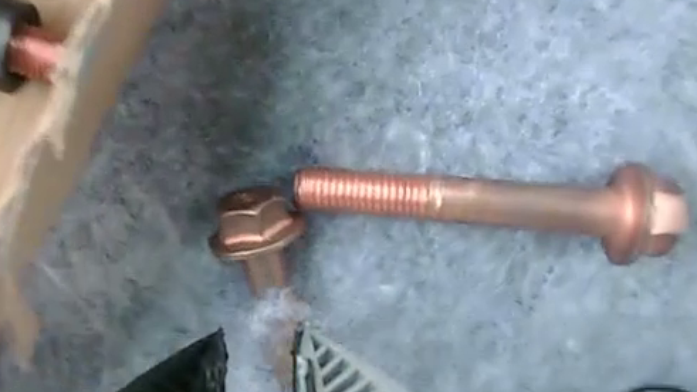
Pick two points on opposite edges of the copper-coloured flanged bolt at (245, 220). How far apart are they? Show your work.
Real size ≈ 1.9 cm
Endpoints: (222, 197), (284, 261)
Size in the image = sqrt((284 - 222)^2 + (261 - 197)^2) = 89 px
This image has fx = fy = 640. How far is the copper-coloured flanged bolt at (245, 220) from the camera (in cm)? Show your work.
Depth = focal length * real size / size in the image = 640 * 1.9 / 89 = 13.7 cm
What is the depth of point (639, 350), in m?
0.15
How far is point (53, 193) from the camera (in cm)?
12.5
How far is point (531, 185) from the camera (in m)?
0.13
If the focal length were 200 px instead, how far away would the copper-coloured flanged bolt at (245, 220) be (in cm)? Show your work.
Depth = focal length * real size / size in the image = 200 * 1.9 / 89 = 4.3 cm
